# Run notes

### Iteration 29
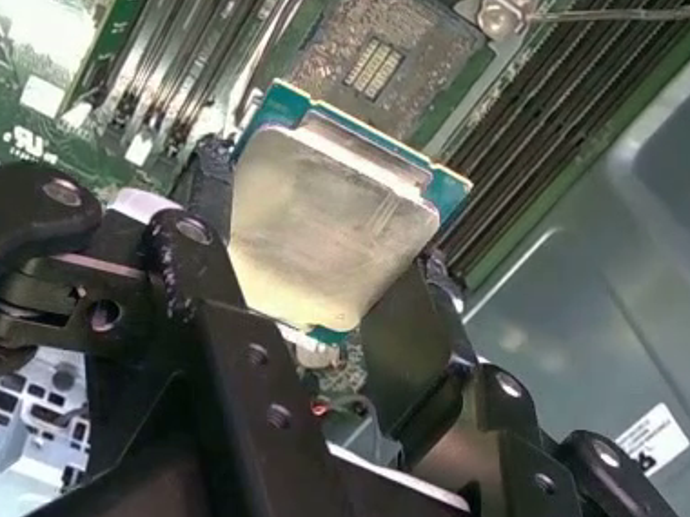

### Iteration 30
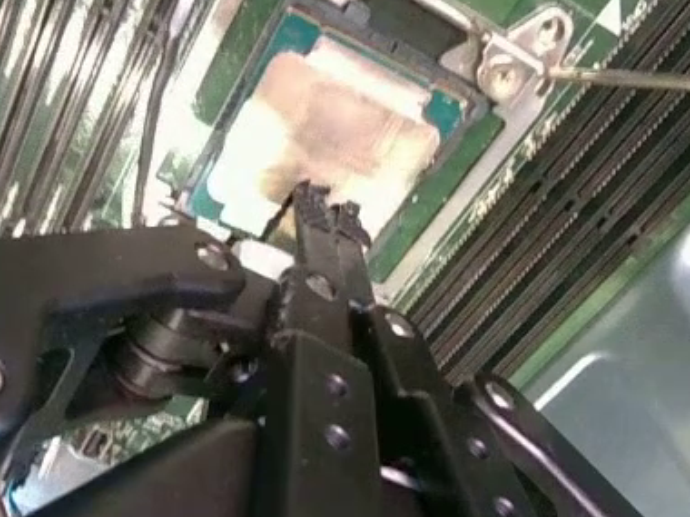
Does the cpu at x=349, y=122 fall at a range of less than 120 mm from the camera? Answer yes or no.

no

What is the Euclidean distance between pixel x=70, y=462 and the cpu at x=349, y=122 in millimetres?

141 mm

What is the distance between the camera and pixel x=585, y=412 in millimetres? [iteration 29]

228 mm

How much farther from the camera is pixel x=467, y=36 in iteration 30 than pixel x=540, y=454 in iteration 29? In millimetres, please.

55 mm

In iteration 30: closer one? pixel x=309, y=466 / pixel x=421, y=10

pixel x=309, y=466

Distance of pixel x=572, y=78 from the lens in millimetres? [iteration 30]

164 mm

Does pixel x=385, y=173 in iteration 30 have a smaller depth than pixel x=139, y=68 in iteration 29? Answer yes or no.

yes

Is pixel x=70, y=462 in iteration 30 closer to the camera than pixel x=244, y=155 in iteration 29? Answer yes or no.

no

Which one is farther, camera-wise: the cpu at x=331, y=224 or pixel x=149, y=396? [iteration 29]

the cpu at x=331, y=224

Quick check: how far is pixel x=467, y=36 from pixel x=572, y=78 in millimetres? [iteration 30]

26 mm

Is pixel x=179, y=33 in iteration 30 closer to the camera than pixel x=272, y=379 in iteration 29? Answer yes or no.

no

